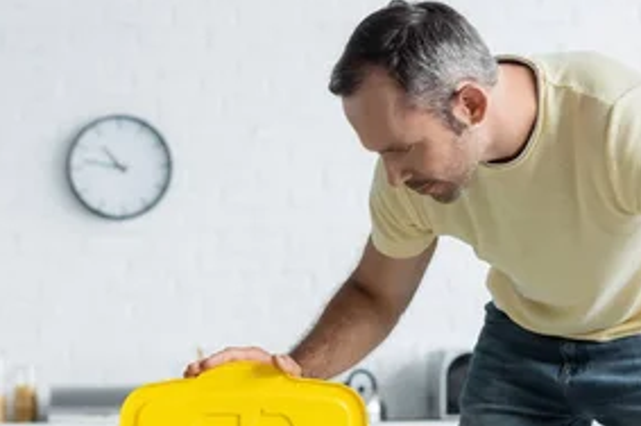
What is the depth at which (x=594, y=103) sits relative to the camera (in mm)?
2166

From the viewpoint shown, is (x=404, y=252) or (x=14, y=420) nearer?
(x=404, y=252)

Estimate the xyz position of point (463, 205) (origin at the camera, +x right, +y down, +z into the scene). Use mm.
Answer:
(208, -11, 2318)

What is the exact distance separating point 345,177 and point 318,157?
0.13 m

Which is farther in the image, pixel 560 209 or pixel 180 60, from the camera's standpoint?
pixel 180 60

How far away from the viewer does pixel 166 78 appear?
5.87 metres

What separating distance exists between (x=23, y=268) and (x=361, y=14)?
1.58 meters

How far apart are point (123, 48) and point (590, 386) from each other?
3850 mm

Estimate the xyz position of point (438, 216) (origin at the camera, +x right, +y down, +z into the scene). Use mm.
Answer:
(176, 5, 2372)

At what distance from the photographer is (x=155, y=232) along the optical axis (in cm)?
581

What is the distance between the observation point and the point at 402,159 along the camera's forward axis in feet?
7.17

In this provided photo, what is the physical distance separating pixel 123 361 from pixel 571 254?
3.67 meters

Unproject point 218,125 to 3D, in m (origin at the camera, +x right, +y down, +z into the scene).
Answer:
(-0.38, -0.33, 5.87)

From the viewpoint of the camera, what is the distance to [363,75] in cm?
215

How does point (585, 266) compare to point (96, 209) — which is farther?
point (96, 209)

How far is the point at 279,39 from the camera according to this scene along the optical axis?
5916mm

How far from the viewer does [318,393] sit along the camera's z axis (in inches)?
87.0

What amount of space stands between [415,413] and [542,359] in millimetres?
3528

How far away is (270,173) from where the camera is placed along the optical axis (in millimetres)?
5868

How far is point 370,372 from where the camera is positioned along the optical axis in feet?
19.0

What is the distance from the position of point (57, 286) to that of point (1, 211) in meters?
0.35
